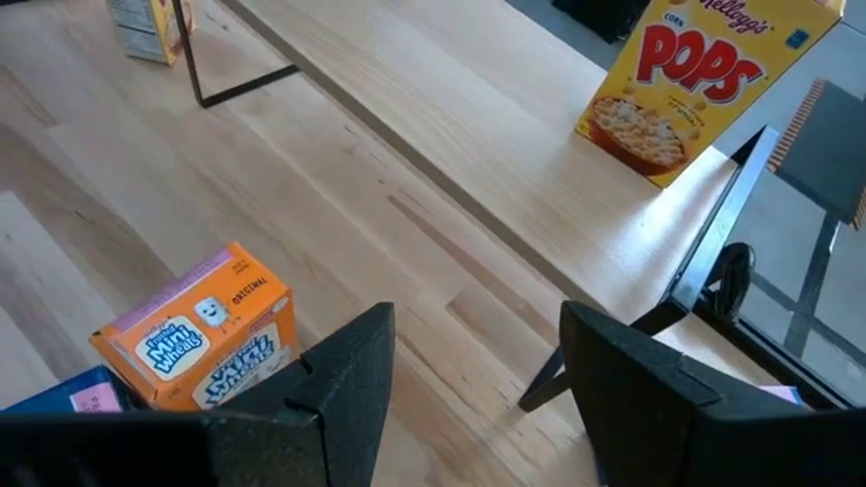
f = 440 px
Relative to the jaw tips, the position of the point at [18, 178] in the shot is higher.
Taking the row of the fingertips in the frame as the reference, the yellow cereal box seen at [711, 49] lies above it.
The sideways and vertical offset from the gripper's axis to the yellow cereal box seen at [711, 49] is 12.6 centimetres to the right and 7.2 centimetres up.
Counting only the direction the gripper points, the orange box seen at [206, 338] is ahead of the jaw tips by 6.6 centimetres.
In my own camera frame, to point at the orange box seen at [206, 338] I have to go down.
